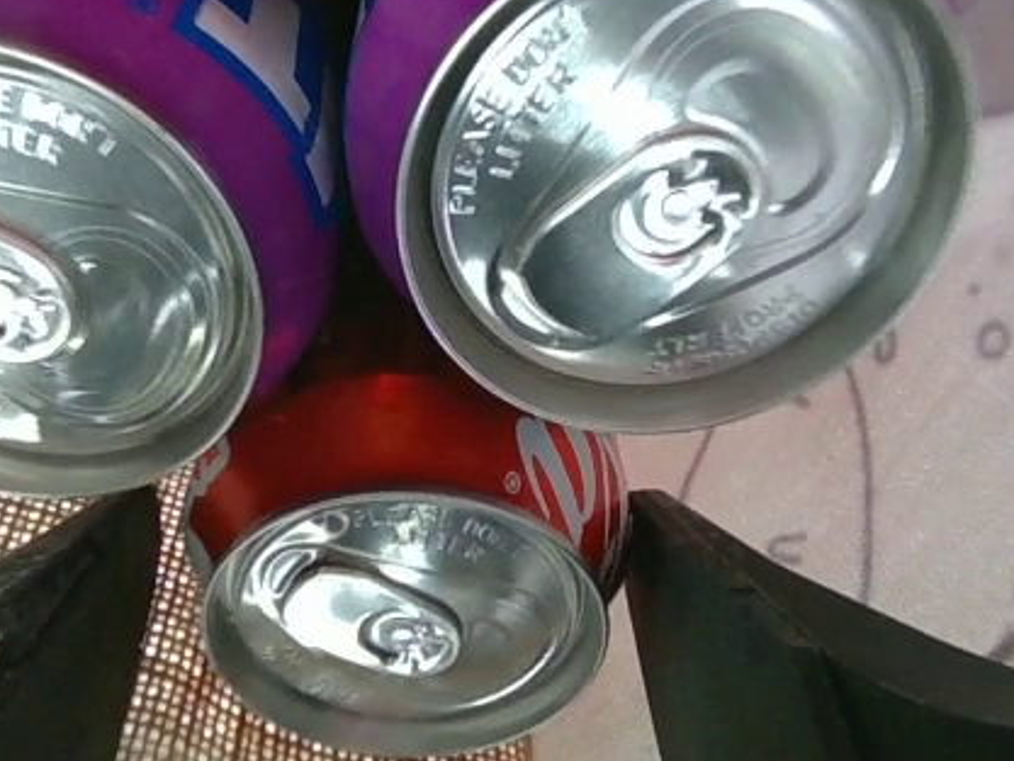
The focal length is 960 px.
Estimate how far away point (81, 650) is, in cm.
11.1
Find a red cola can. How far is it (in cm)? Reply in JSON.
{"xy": [404, 538], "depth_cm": 11.7}
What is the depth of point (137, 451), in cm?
11.0
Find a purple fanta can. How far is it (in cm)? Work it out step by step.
Pixel: (657, 130)
Edge pixels: (353, 187), (958, 50)
Apparent span = sqrt((958 - 353)^2 + (187 - 50)^2) = 620 px
True span: about 5.7 cm
Depth = focal length * true span / apparent span = 960 * 5.7 / 620 = 8.8 cm
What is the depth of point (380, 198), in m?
0.094
